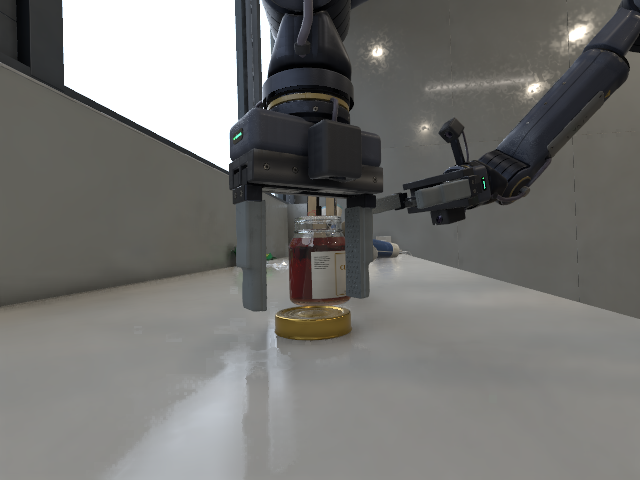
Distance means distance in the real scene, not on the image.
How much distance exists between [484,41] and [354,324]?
2155 mm

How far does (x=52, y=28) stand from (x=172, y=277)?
494mm

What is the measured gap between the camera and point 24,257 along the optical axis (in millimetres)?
451

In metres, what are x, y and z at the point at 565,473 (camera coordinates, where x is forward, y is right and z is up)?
(0.094, 0.067, -0.064)

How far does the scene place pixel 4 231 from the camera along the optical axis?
1.400 ft

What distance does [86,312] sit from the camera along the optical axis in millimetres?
368

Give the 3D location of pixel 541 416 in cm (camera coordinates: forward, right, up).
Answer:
(12.4, 8.0, -6.4)

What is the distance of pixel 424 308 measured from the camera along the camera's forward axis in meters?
0.331

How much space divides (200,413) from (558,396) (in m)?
0.144

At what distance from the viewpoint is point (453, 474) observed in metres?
0.095

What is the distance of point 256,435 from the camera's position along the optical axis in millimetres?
118

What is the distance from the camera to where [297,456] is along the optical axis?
0.105 meters

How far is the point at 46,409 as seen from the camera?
0.142 metres

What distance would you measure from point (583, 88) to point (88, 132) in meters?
0.758

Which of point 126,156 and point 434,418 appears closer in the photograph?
point 434,418

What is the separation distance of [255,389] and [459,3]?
7.725 ft

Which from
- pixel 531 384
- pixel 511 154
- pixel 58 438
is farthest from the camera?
pixel 511 154

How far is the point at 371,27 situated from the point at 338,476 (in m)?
2.274

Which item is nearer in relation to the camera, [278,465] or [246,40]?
[278,465]

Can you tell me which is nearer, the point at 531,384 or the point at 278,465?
the point at 278,465

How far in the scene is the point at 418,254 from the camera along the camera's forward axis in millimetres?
1907

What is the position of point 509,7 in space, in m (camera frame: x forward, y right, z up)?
(1.856, 1.029, 1.262)

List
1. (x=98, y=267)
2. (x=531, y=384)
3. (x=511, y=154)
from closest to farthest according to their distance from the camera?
1. (x=531, y=384)
2. (x=511, y=154)
3. (x=98, y=267)
